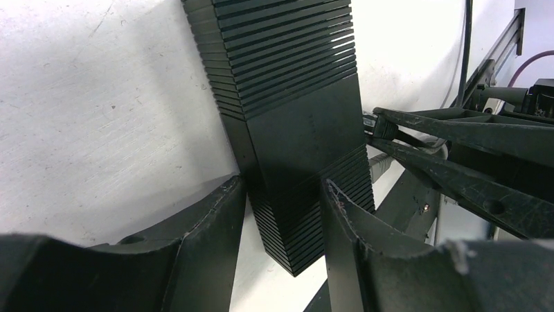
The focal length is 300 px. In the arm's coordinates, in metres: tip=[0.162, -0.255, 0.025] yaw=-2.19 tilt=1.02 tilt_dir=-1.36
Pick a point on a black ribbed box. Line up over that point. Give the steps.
Black ribbed box: at (272, 26)
Going straight down, the gripper lands at: (281, 183)
Gap right in the image ≈ -0.018 m
Gap up in the image ≈ 0.070 m
Image right, in the arm's axes = (cos(yaw), sin(yaw)) = (cos(-2.19), sin(-2.19)) = (-0.580, -0.814)
Image up, in the arm's axes = (-sin(yaw), cos(yaw)) = (0.814, -0.580)
Move = gap right × image right + gap up × image up = -0.018 × (-0.580, -0.814) + 0.070 × (0.814, -0.580) = (0.067, -0.026) m
New position = tip + move = (0.162, -0.255) + (0.067, -0.026) = (0.229, -0.281) m
Distance to move = √(0.067² + (-0.026)²) = 0.072 m
Lined up already (within 0.02 m)? 0.072 ≥ 0.02, so no
